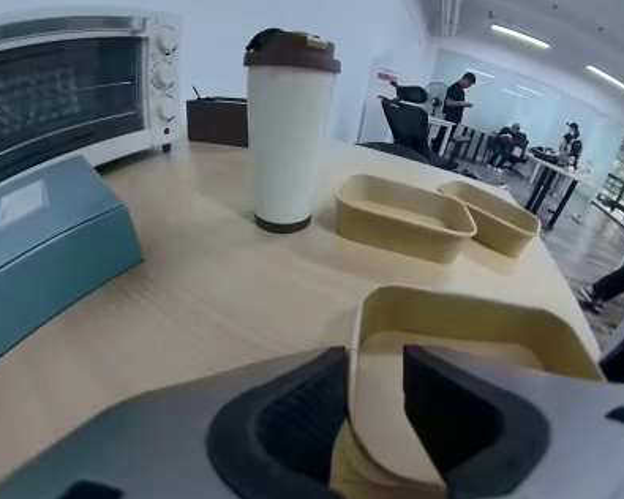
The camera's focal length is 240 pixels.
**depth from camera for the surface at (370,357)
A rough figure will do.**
About 15 centimetres

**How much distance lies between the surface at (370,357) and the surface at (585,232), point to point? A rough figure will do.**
About 451 centimetres

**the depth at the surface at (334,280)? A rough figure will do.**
About 22 centimetres

